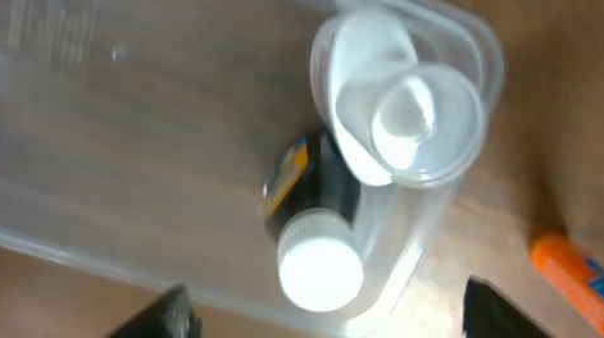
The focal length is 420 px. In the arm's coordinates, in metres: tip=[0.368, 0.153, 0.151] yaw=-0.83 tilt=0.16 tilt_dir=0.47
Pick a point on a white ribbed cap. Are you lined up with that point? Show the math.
White ribbed cap: pixel (319, 260)
Where the gripper would land: (303, 184)
Gap right in the image ~ 0.005 m
Gap up in the image ~ -0.014 m
Image right, in the arm's axes = (cos(yaw), sin(yaw)) = (cos(-0.83), sin(-0.83)) = (0.675, -0.738)
Image up, in the arm's axes = (-sin(yaw), cos(yaw)) = (0.738, 0.675)
Move = gap right * image right + gap up * image up = 0.005 * (0.675, -0.738) + (-0.014) * (0.738, 0.675) = (-0.007, -0.013) m
New position = tip + move = (0.368, 0.153) + (-0.007, -0.013) = (0.361, 0.140) m
Distance to move = sqrt((-0.007)**2 + (-0.013)**2) = 0.015 m
Lined up (within 0.02 m)? 0.015 < 0.02, so yes
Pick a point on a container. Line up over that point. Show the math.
Container: pixel (108, 99)
Where the gripper would land: (303, 184)
Gap right in the image ~ -0.112 m
Gap up in the image ~ 0.028 m
Image right, in the arm's axes = (cos(yaw), sin(yaw)) = (cos(-0.83), sin(-0.83)) = (0.675, -0.738)
Image up, in the arm's axes = (-sin(yaw), cos(yaw)) = (0.738, 0.675)
Move = gap right * image right + gap up * image up = -0.112 * (0.675, -0.738) + 0.028 * (0.738, 0.675) = (-0.055, 0.102) m
New position = tip + move = (0.368, 0.153) + (-0.055, 0.102) = (0.313, 0.255) m
Distance to move = sqrt((-0.055)**2 + 0.102**2) = 0.116 m
Lined up before the move (within 0.02 m)? 0.116 >= 0.02, so no
